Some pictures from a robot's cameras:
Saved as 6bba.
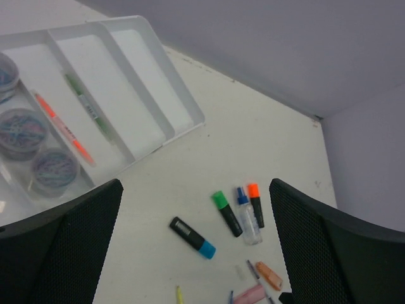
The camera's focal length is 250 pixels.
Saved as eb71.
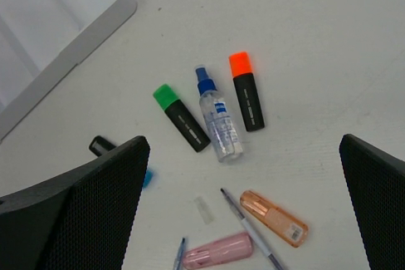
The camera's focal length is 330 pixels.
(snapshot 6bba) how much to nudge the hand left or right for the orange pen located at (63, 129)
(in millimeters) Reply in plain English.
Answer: The lateral move that lines the hand up with the orange pen located at (63, 129) is 223 mm to the left.
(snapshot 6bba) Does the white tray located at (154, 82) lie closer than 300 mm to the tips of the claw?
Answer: no
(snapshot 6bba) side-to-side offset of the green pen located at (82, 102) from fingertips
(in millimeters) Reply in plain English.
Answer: The side-to-side move that centers the gripper on the green pen located at (82, 102) is 207 mm to the left.
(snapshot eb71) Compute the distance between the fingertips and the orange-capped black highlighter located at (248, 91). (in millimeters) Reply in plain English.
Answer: The gap from the gripper tips to the orange-capped black highlighter located at (248, 91) is around 266 mm.
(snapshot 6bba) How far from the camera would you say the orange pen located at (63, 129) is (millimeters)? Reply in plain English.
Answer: The depth of the orange pen located at (63, 129) is 399 mm.
